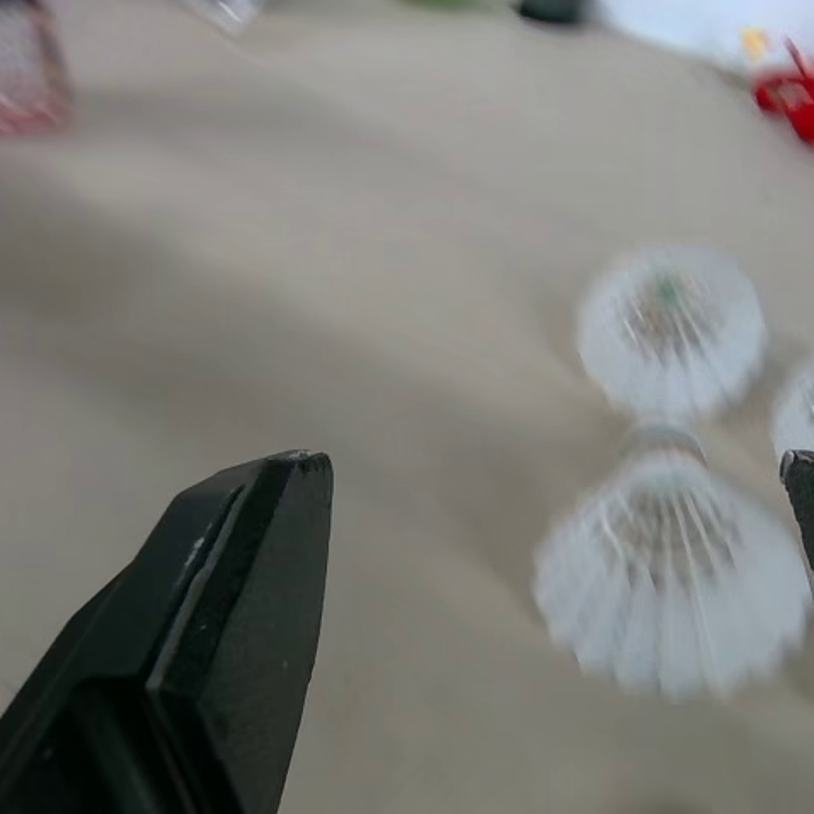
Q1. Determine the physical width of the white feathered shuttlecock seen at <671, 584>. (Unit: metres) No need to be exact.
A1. About 0.07 metres across.

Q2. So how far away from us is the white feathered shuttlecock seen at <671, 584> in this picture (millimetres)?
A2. The camera is 185 millimetres from the white feathered shuttlecock seen at <671, 584>.

